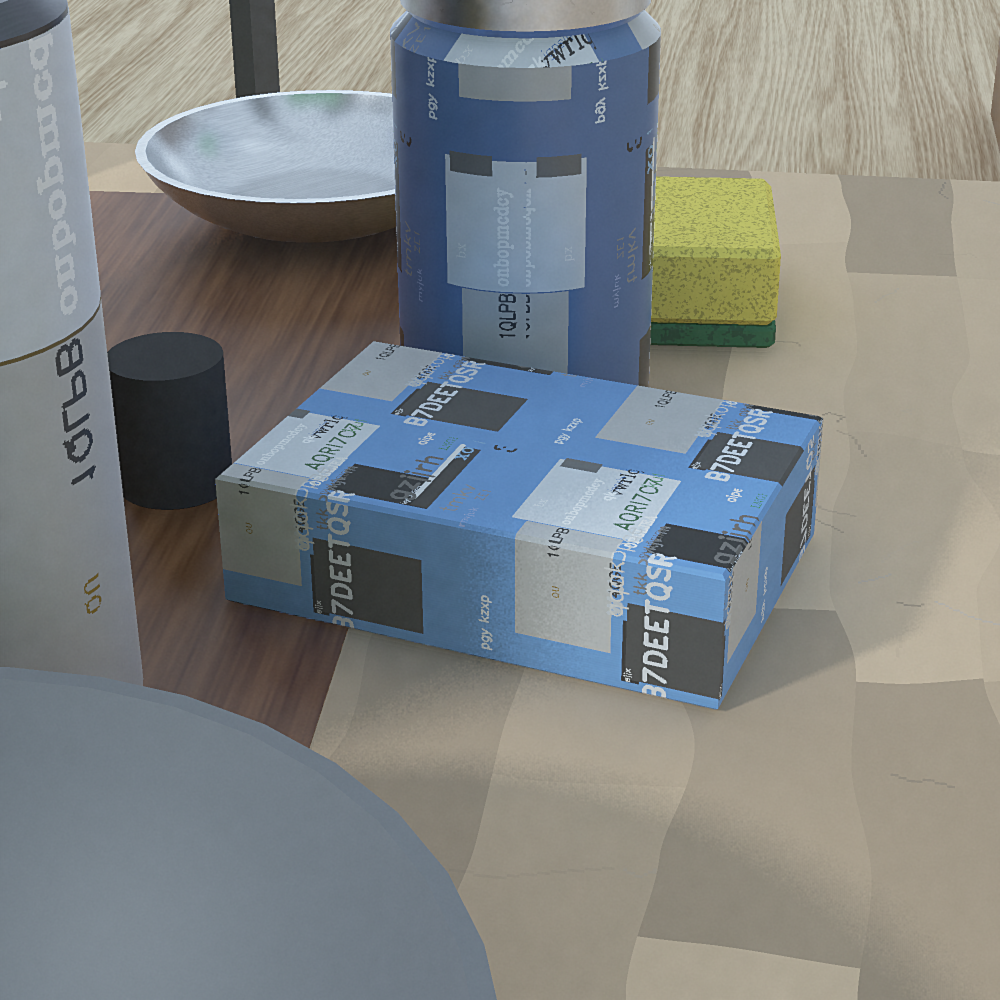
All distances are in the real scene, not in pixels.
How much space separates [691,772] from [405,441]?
0.09 meters

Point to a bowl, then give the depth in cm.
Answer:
(281, 164), 61.4 cm

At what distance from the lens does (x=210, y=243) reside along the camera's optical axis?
0.57 m

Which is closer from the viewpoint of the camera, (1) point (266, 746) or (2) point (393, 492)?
(1) point (266, 746)

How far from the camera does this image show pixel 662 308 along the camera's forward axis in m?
0.50

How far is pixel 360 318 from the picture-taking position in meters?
0.52

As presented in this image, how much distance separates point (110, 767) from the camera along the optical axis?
279 millimetres

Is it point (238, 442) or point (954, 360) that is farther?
point (954, 360)

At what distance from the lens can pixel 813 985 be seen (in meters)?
0.30

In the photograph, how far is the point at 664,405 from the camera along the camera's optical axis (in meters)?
0.41

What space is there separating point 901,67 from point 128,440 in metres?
3.41

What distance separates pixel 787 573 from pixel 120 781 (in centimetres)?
16.5

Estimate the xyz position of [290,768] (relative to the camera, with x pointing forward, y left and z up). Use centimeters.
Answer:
(26.4, 2.8, -3.6)

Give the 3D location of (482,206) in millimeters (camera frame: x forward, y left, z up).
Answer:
(422, 4, 63)

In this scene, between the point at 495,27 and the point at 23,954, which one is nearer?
the point at 23,954

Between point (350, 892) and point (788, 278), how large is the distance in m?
0.33

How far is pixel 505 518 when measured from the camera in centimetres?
36.4

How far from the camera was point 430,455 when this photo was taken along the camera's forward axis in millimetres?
387
